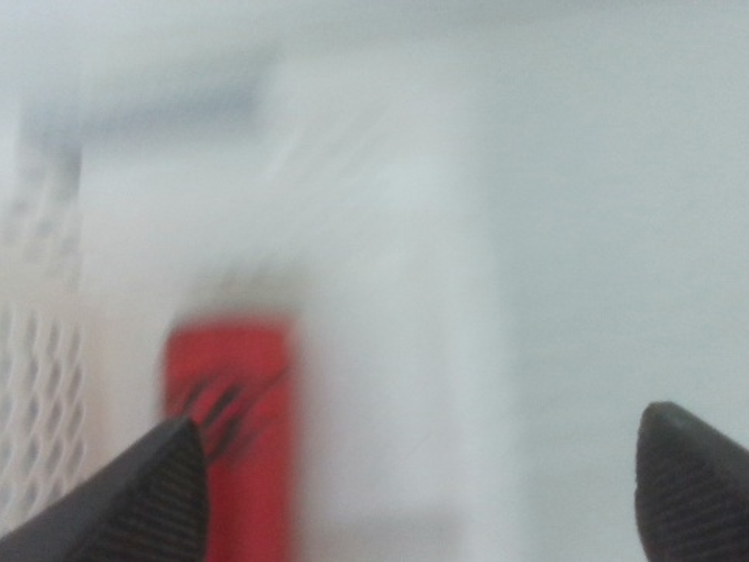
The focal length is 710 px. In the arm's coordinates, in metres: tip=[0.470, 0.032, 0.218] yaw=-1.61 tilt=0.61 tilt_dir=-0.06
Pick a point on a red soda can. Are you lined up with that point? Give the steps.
Red soda can: at (231, 422)
Spot straight below the gripper: (410, 462)
Offset right in the picture ≈ -0.069 m
Offset up in the picture ≈ 0.017 m
Picture right, in the arm's axes = (cos(yaw), sin(yaw)) = (cos(-1.61), sin(-1.61)) = (-0.039, -0.999)
Picture up, in the arm's axes = (-sin(yaw), cos(yaw)) = (0.999, -0.039)
Move = offset right × picture right + offset up × picture up = -0.069 × (-0.039, -0.999) + 0.017 × (0.999, -0.039) = (0.020, 0.068) m
New position = tip + move = (0.470, 0.032) + (0.020, 0.068) = (0.490, 0.100) m
Distance to move = √(0.020² + 0.068²) = 0.071 m
Lined up (within 0.02 m)? 0.071 ≥ 0.02, so no
